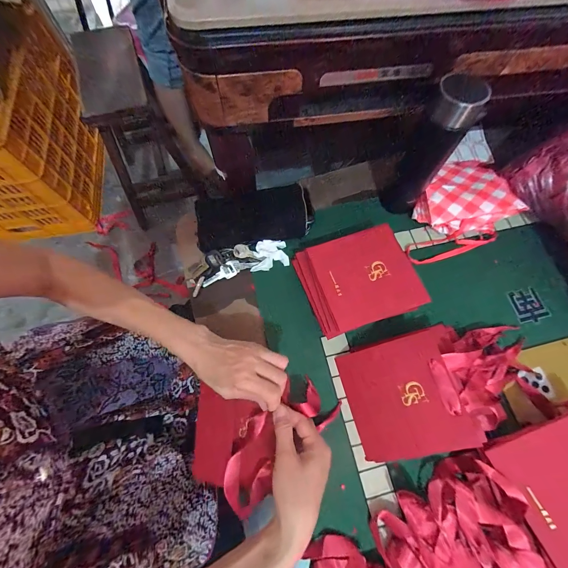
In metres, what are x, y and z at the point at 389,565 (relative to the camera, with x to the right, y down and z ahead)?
(0.124, 0.329, 0.313)

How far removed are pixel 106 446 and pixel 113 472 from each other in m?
0.038

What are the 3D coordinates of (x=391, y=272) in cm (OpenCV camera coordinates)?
(16.1, -1.7, 40.1)

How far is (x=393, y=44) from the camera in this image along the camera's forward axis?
310mm

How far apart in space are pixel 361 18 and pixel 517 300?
46.4 cm

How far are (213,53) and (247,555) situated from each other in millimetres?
519

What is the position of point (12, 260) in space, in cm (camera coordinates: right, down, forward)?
(-29.8, -2.6, 29.4)

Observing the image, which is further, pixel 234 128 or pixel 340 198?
pixel 340 198

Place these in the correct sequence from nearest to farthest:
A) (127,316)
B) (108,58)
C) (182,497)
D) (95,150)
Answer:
(127,316) → (182,497) → (108,58) → (95,150)

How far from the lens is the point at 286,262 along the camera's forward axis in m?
0.463

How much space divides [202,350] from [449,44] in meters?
0.474

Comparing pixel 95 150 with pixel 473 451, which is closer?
pixel 473 451

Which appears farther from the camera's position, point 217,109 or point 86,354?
point 86,354

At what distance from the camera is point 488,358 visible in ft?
1.265

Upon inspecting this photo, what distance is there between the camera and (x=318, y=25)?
0.280 metres

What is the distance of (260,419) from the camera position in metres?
0.343

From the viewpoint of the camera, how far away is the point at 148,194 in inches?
38.47

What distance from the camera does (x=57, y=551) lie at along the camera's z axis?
32.0 centimetres

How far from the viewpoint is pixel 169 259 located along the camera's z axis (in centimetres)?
108.1

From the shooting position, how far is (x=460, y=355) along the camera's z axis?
345 millimetres

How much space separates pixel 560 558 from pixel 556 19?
0.608 meters

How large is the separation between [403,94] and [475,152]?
1.043 feet

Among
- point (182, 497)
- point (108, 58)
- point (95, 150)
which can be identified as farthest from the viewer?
point (95, 150)
